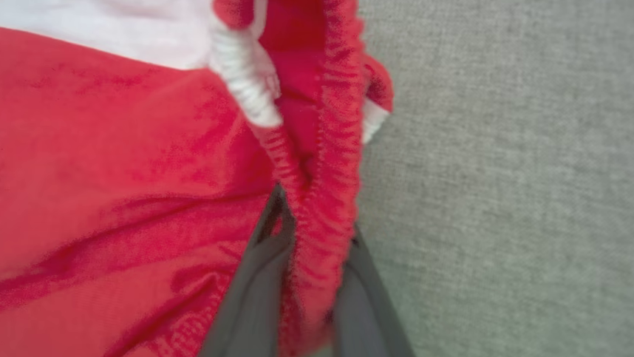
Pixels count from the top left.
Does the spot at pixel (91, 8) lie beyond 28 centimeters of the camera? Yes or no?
No
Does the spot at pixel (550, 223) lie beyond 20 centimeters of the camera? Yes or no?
No
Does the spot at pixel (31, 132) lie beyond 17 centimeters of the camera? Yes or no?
No
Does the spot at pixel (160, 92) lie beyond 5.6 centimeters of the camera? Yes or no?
Yes
